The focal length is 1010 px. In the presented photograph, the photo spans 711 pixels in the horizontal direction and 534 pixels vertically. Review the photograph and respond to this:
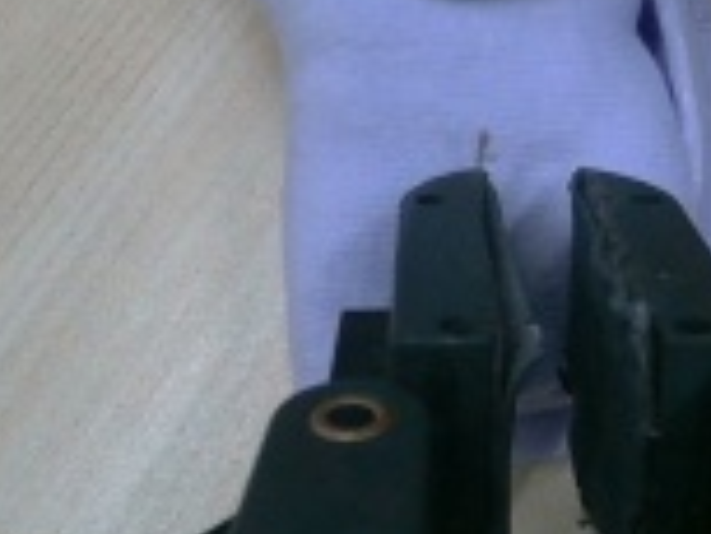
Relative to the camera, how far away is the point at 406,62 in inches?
3.86

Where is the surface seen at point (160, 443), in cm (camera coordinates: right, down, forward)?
(-2.3, 2.1, 12.6)

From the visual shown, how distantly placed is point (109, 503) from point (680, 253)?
0.075 m

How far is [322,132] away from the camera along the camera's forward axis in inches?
3.95

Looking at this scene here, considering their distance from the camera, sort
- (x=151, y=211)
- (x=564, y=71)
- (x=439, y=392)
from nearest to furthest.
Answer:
(x=439, y=392)
(x=564, y=71)
(x=151, y=211)

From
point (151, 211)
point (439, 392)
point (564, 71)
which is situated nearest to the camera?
point (439, 392)

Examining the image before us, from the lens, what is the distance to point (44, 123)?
0.473 feet

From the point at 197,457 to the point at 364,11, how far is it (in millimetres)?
58

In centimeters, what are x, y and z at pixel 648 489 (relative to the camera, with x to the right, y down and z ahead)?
(2.1, 1.6, 7.3)

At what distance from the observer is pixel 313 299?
0.329 feet

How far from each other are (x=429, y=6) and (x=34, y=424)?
7.1 centimetres

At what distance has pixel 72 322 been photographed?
13.3 centimetres

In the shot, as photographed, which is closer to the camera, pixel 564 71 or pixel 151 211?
pixel 564 71

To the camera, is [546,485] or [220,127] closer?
[546,485]

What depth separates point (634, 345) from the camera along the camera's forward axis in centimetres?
7.5

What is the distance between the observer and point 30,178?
141 mm

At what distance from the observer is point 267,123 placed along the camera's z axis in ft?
0.460

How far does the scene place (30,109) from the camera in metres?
0.145

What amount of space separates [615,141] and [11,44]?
0.094 meters

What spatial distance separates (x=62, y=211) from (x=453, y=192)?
67mm

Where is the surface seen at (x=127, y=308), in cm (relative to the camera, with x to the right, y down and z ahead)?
(-2.9, 0.5, 13.3)

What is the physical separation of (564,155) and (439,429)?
3.6cm

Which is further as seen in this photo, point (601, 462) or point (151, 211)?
point (151, 211)
